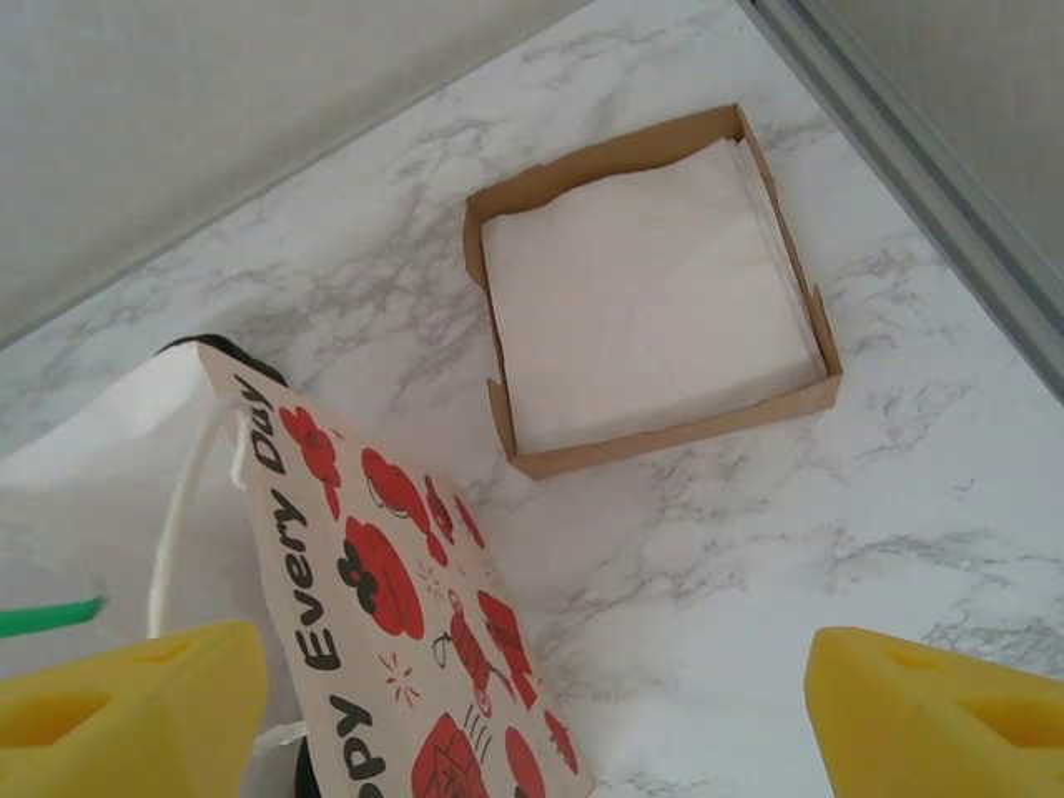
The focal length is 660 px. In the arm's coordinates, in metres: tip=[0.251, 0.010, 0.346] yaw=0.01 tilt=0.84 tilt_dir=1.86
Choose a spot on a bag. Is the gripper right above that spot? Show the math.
Bag: at (371, 589)
Spot straight below the gripper: (703, 656)
Error right in the picture ~ -0.110 m
Error up in the picture ~ 0.025 m
Picture right, in the arm's axes = (cos(yaw), sin(yaw)) = (cos(0.01), sin(0.01)) = (1.000, 0.010)
Picture up, in the arm's axes = (-sin(yaw), cos(yaw)) = (-0.010, 1.000)
Move = error right * picture right + error up * picture up = -0.110 * (1.000, 0.010) + 0.025 * (-0.010, 1.000) = (-0.110, 0.024) m
Target = tip + move = (0.251, 0.010) + (-0.110, 0.024) = (0.141, 0.034) m
Distance to move = sqrt((-0.110)**2 + 0.024**2) = 0.113 m
Lined up (within 0.02 m)? 0.113 >= 0.02, so no
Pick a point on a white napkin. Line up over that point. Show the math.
White napkin: at (652, 311)
Spot straight below the gripper: (703, 656)
Error right in the picture ~ -0.013 m
Error up in the picture ~ 0.219 m
Picture right, in the arm's axes = (cos(yaw), sin(yaw)) = (cos(0.01), sin(0.01)) = (1.000, 0.010)
Picture up, in the arm's axes = (-sin(yaw), cos(yaw)) = (-0.010, 1.000)
Move = error right * picture right + error up * picture up = -0.013 * (1.000, 0.010) + 0.219 * (-0.010, 1.000) = (-0.015, 0.219) m
Target = tip + move = (0.251, 0.010) + (-0.015, 0.219) = (0.236, 0.229) m
Distance to move = sqrt((-0.015)**2 + 0.219**2) = 0.220 m
Lined up to begin with (within 0.02 m)? 0.220 >= 0.02, so no
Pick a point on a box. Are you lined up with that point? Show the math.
Box: at (659, 145)
Spot straight below the gripper: (703, 656)
Error right in the picture ~ 0.003 m
Error up in the picture ~ 0.340 m
Picture right, in the arm's axes = (cos(yaw), sin(yaw)) = (cos(0.01), sin(0.01)) = (1.000, 0.010)
Picture up, in the arm's axes = (-sin(yaw), cos(yaw)) = (-0.010, 1.000)
Move = error right * picture right + error up * picture up = 0.003 * (1.000, 0.010) + 0.340 * (-0.010, 1.000) = (0.000, 0.340) m
Target = tip + move = (0.251, 0.010) + (0.000, 0.340) = (0.251, 0.350) m
Distance to move = sqrt(0.000**2 + 0.340**2) = 0.340 m
Lined up (within 0.02 m)? 0.340 >= 0.02, so no
